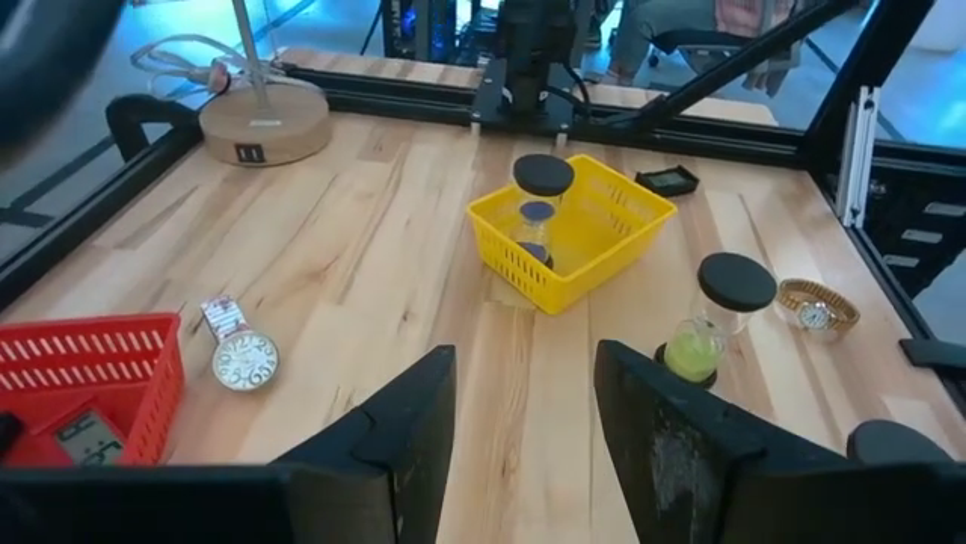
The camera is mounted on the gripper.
What direction, left or right, puts the gripper in line with the black cap near column 544, row 174?
right
Left/right offset of the dark calculator near column 76, row 435 with respect to the end effector?
left by 25.5 cm
How far away from the viewer does the dark calculator near column 76, row 435 sit?
around 28.8 cm
